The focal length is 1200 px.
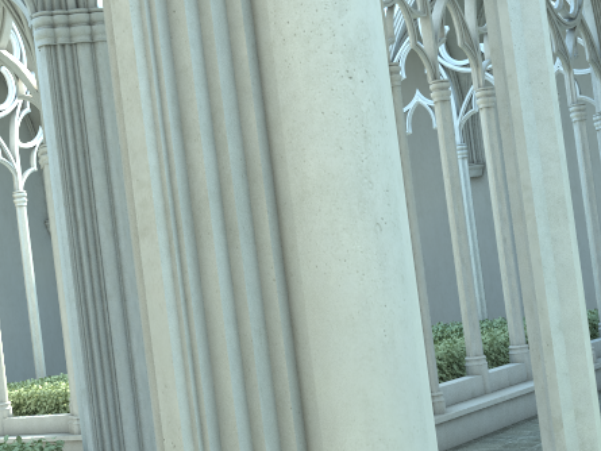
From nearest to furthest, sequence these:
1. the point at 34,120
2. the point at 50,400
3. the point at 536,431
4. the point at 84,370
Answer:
the point at 84,370 < the point at 536,431 < the point at 50,400 < the point at 34,120

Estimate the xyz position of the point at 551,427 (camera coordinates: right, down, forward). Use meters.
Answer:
(0.81, 0.65, 3.90)

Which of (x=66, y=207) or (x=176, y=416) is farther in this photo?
(x=66, y=207)

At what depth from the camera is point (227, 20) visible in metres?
2.39

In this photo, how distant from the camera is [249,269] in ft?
7.66

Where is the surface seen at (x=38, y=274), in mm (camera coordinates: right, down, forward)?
(-5710, 1072, 25775)

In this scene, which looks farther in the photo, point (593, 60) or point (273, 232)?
point (593, 60)

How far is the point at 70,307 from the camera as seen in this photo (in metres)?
8.76

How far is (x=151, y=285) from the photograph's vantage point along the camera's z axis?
90.1 inches

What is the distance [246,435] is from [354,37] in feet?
2.64

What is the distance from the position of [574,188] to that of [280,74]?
76.0 ft

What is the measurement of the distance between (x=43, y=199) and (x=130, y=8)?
24519mm

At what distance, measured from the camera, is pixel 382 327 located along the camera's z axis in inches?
91.7

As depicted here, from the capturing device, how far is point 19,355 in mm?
24966

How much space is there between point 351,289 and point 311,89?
396 mm

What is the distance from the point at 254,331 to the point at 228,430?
196 mm

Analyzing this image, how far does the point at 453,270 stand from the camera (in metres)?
26.3

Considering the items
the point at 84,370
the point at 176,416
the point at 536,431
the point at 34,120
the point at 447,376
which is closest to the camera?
the point at 176,416

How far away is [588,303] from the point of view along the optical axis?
24.7 m

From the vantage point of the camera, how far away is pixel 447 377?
1419cm

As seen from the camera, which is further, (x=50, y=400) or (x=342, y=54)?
(x=50, y=400)

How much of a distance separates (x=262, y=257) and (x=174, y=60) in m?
0.42

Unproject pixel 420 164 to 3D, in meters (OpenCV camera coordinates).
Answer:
(2.63, -1.35, 26.70)
